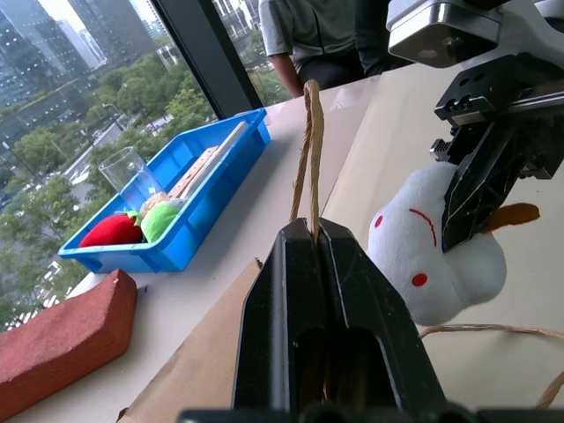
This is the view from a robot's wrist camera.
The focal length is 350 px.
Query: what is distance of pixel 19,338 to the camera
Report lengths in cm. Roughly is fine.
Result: 43
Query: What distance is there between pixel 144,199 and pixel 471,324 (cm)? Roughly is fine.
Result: 51
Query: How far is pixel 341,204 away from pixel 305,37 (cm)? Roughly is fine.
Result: 85
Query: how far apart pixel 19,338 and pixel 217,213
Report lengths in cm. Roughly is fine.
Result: 29
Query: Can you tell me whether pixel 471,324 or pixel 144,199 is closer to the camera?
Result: pixel 471,324
